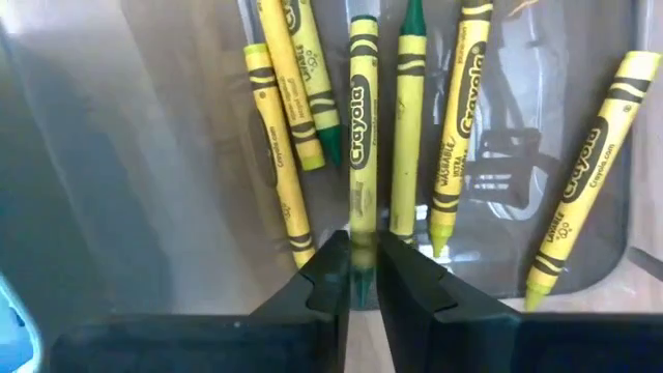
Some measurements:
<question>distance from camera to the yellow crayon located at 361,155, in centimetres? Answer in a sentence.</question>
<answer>The camera sees the yellow crayon located at 361,155 at a depth of 10.0 cm.</answer>
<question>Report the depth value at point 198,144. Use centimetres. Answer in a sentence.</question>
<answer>The z-distance from the camera to point 198,144 is 12.9 cm.</answer>
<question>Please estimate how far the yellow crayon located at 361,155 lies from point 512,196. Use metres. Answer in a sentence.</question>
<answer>In the real scene, the yellow crayon located at 361,155 and point 512,196 are separated by 0.059 m, point to point.</answer>
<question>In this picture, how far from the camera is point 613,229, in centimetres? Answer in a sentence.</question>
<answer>Point 613,229 is at a depth of 11.6 cm.</answer>
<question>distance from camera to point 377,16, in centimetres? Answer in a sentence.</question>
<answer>From where the picture was taken, point 377,16 is about 10.8 cm away.</answer>
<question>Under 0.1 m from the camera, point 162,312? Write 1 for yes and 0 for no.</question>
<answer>0</answer>
